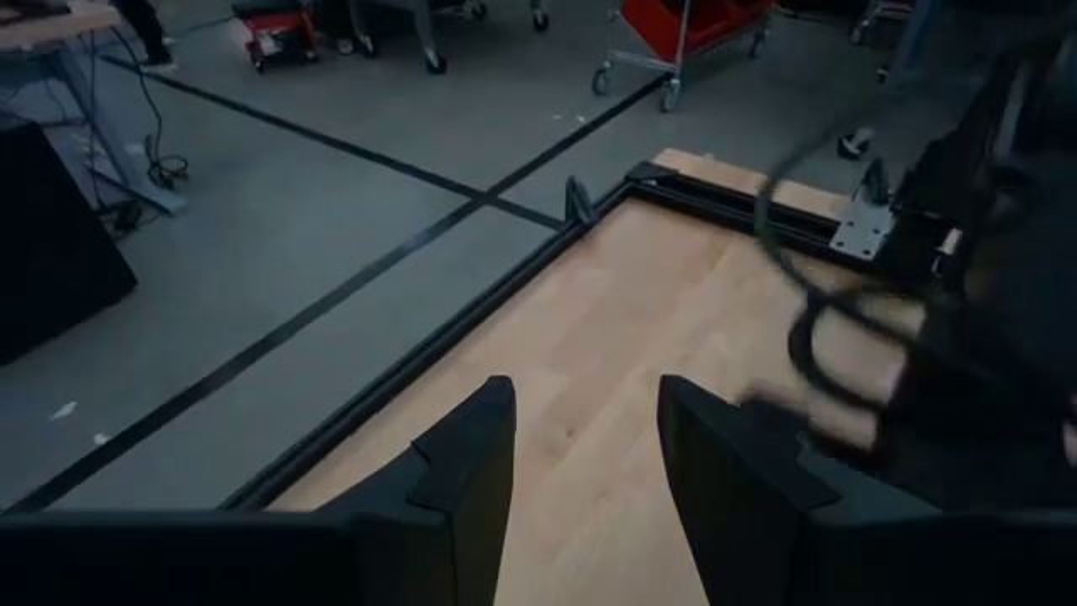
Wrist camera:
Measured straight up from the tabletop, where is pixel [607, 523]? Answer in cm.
0.0 cm.
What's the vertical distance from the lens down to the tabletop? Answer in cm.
42.0 cm.
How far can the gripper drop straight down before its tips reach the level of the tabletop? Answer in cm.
33.3 cm.
